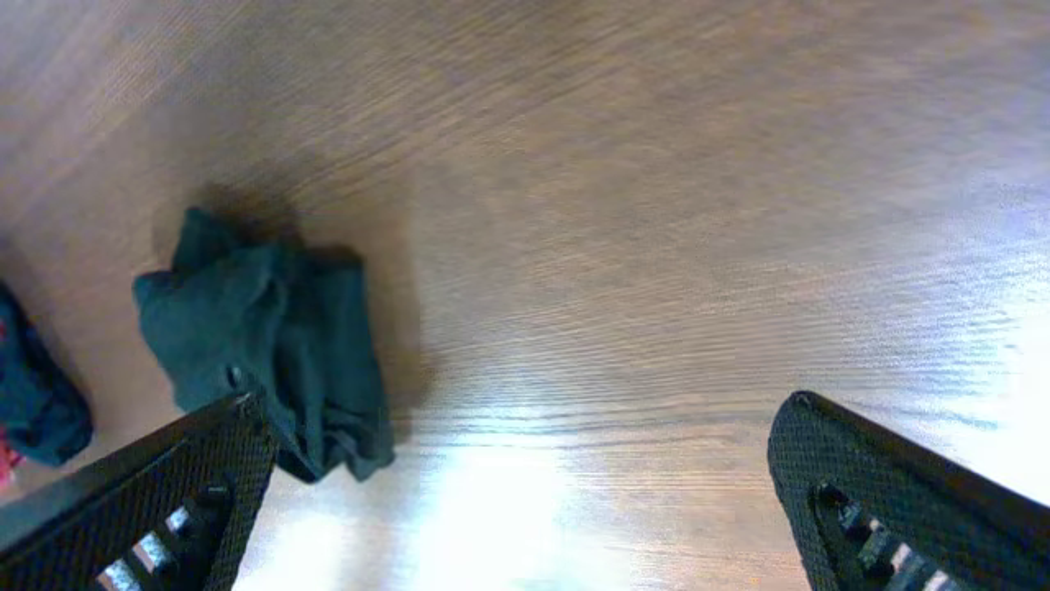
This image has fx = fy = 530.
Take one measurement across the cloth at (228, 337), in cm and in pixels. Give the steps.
Physical size ≈ 15.9 cm
Edge pixels: (140, 307), (383, 390)
Size in pixels = √((383 - 140)² + (390 - 307)²) = 257 px
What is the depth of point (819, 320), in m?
0.209
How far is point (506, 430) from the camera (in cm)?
31.0
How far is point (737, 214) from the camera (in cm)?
20.7
